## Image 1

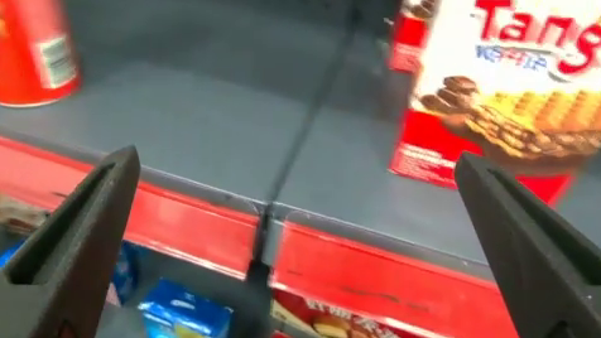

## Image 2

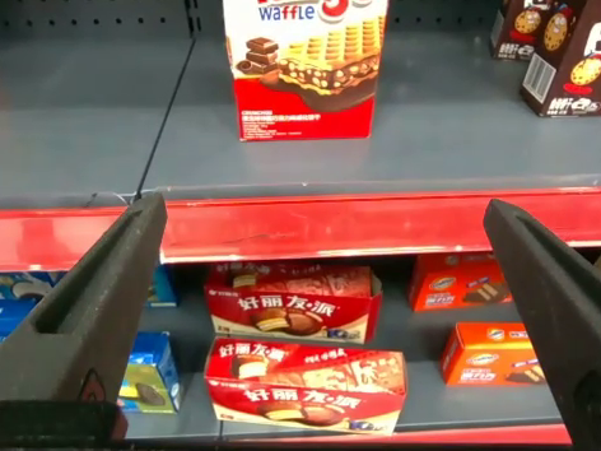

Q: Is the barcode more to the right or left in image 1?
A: Left.
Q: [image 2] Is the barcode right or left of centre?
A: Right.
